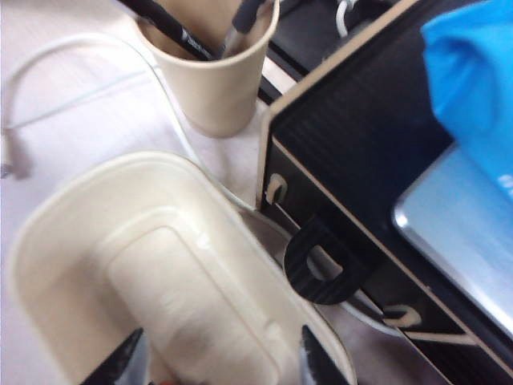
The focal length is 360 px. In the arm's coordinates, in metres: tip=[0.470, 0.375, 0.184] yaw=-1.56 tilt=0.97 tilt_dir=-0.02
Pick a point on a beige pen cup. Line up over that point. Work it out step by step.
Beige pen cup: pixel (212, 80)
Spot straight below the gripper: (237, 345)
Offset right in the picture ~ -0.018 m
Offset up in the picture ~ 0.126 m
Picture right, in the arm's axes = (cos(yaw), sin(yaw)) = (cos(-1.56), sin(-1.56)) = (0.011, -1.000)
Picture up, in the arm's axes = (-sin(yaw), cos(yaw)) = (1.000, 0.011)
Move = offset right * picture right + offset up * picture up = -0.018 * (0.011, -1.000) + 0.126 * (1.000, 0.011) = (0.126, 0.019) m
Goal = tip + move = (0.470, 0.375) + (0.126, 0.019) = (0.596, 0.394) m
Length of the move = sqrt(0.126**2 + 0.019**2) = 0.127 m
Lined up already (within 0.02 m)? 0.127 >= 0.02, so no
